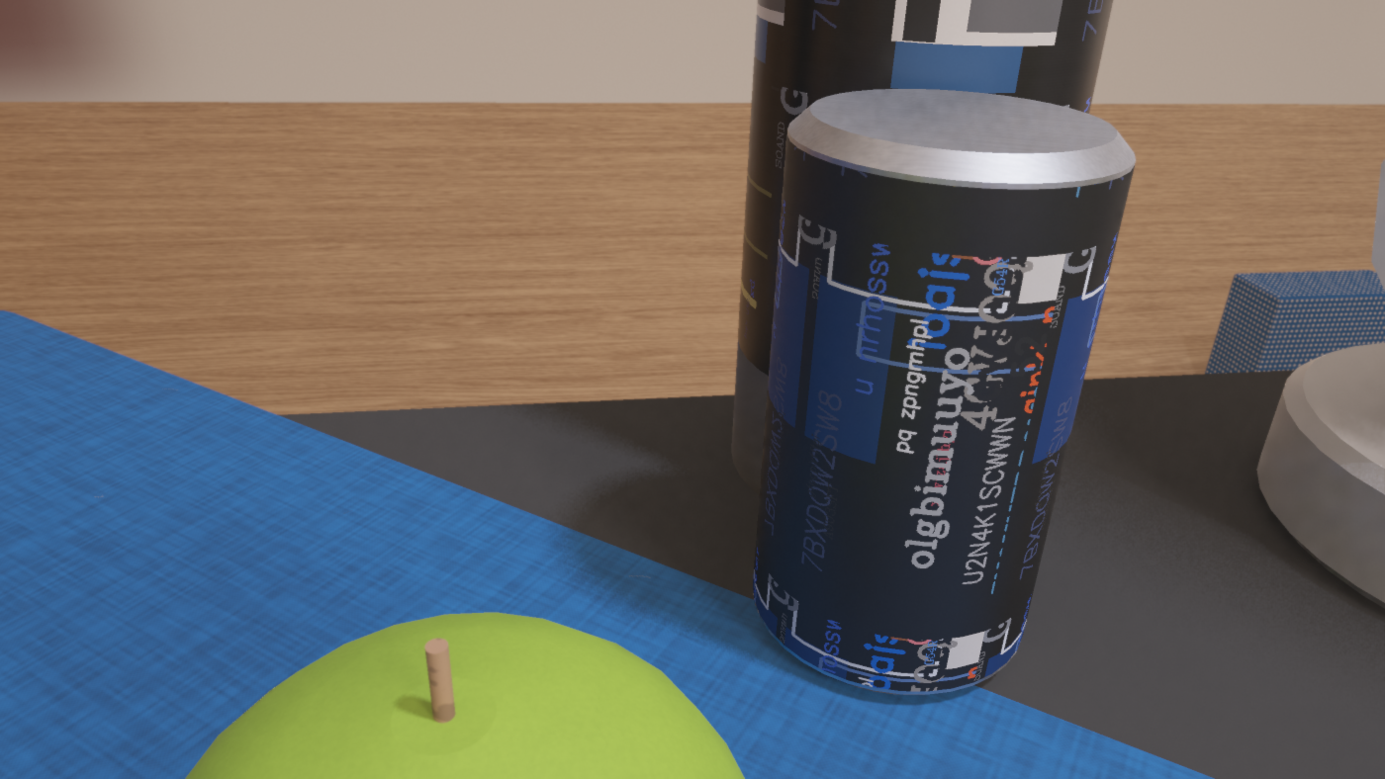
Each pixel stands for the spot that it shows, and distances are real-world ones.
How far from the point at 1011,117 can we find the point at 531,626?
134 mm

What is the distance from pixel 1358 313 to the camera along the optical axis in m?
1.87

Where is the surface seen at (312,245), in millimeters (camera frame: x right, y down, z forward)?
(-1020, -386, 2657)

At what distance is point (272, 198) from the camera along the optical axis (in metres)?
3.02

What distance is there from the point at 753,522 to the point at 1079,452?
119 mm

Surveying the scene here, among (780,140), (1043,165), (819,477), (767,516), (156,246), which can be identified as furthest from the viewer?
(156,246)

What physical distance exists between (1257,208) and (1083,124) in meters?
3.62

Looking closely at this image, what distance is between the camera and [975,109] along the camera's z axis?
20.0 centimetres

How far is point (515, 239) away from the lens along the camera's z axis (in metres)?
2.75

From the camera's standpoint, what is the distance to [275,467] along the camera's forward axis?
0.979ft

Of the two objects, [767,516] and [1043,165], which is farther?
[767,516]

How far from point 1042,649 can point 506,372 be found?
72.49 inches

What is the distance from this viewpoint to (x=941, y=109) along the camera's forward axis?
7.83 inches

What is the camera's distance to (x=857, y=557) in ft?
0.67

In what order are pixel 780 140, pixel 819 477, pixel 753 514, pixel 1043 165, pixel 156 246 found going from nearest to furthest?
pixel 1043 165 → pixel 819 477 → pixel 780 140 → pixel 753 514 → pixel 156 246

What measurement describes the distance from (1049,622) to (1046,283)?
110 millimetres

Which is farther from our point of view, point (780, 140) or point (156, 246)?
point (156, 246)

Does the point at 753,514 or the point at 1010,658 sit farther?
the point at 753,514

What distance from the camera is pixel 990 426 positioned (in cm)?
18.7

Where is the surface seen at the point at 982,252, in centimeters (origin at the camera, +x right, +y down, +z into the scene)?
(5.0, -2.4, 17.1)

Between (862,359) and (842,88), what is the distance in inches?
3.08

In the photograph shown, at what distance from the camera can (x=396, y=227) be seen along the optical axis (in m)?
2.81

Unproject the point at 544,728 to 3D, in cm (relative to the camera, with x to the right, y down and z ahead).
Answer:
(-1.7, 3.9, 11.3)
